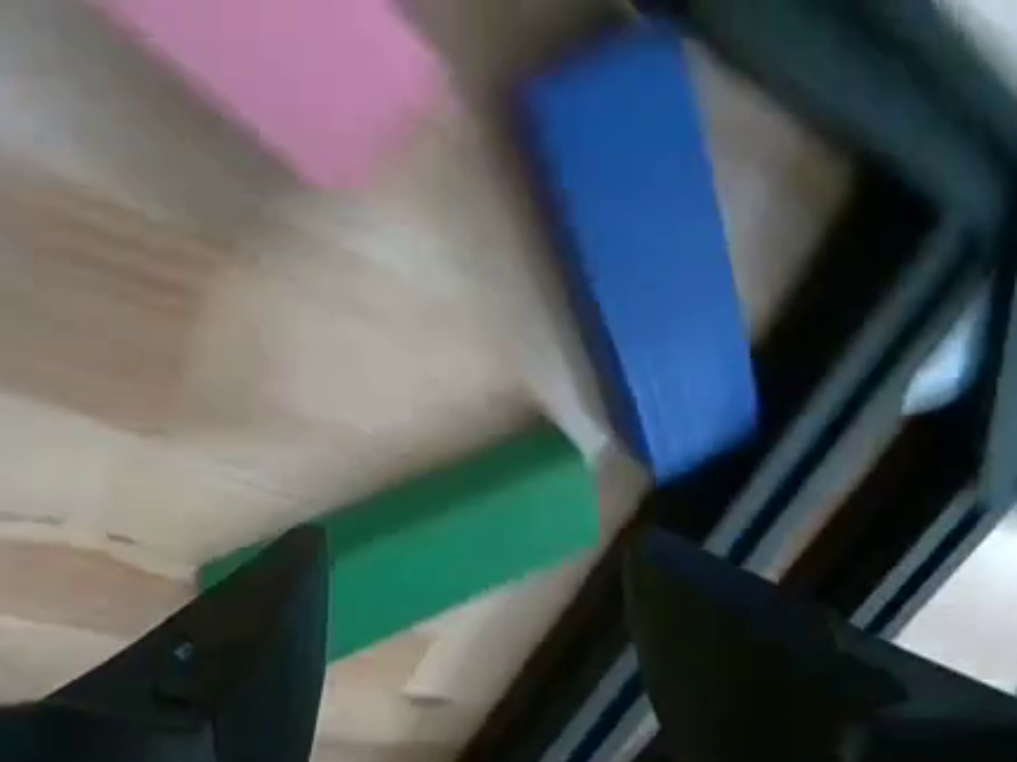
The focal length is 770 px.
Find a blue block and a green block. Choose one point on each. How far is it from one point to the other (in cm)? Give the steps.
Blue block: at (635, 248), depth ≈ 12.0 cm
Green block: at (435, 541), depth ≈ 14.5 cm
Gap across the image ≈ 5.9 cm
Depth gap = 14.5 - 12.0 = 2.5 cm
Straight-line distance = √(gap across the image² + depth gap²) = √(5.9² + 2.5²) = 6.4 cm
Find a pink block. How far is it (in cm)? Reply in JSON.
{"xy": [284, 69], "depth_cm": 9.6}
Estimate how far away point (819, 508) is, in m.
0.159
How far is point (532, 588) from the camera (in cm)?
17.1
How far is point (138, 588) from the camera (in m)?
0.144
